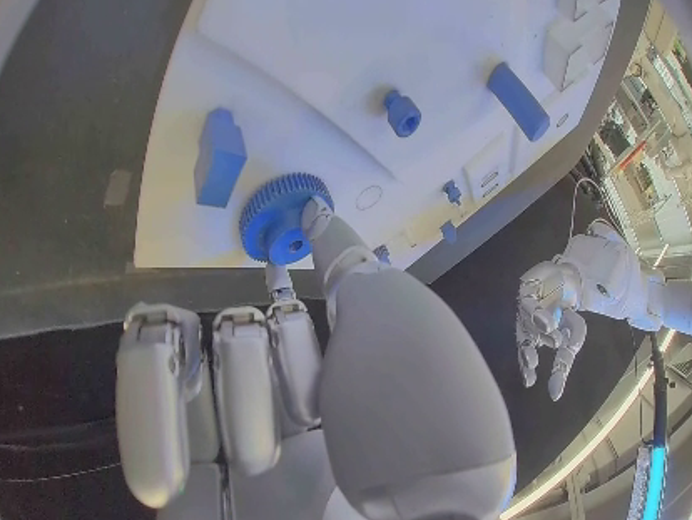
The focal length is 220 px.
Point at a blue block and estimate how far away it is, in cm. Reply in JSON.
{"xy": [218, 156], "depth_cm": 6.1}
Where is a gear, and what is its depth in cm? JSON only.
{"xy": [284, 216], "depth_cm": 12.6}
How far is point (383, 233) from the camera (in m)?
0.239
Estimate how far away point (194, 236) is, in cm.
11.5
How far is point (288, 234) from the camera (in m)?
0.128
